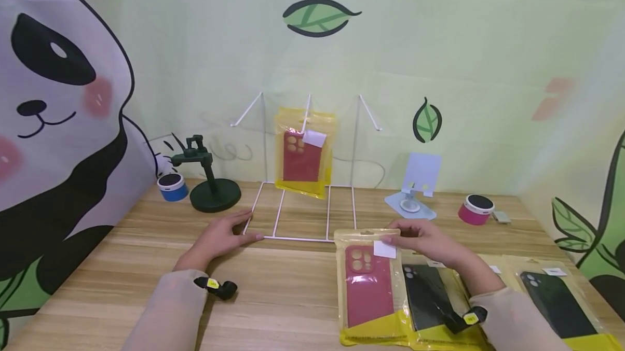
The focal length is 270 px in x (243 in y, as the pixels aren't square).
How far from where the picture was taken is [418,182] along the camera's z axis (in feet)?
2.104

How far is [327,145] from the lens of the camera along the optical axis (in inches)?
20.03

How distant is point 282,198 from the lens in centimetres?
71.5

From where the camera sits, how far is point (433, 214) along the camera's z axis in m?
0.672

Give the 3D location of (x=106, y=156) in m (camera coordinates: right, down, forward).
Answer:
(-0.430, -0.044, 0.560)

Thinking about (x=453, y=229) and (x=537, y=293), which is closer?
(x=537, y=293)

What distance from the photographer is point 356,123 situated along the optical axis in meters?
0.646

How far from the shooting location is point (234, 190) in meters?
0.702

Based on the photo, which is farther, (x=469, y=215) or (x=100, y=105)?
(x=469, y=215)

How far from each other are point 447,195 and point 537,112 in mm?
291

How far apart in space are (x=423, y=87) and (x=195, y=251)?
0.586 metres

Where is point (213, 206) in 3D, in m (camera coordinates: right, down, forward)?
(-0.245, 0.086, 0.666)

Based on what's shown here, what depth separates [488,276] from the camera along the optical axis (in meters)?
0.404

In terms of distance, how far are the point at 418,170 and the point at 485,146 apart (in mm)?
175

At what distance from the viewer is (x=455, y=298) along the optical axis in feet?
1.596

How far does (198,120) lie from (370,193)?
1.612 ft

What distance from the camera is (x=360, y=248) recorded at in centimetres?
48.1

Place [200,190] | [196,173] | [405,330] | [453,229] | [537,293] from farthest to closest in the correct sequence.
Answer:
[196,173]
[200,190]
[453,229]
[537,293]
[405,330]

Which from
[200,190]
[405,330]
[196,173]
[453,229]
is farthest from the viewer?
[196,173]

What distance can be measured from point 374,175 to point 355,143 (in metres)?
0.123

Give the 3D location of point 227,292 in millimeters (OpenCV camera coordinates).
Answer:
(-150, 228, 474)

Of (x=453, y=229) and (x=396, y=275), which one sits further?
(x=453, y=229)

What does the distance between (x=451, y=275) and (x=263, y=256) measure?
0.372 m
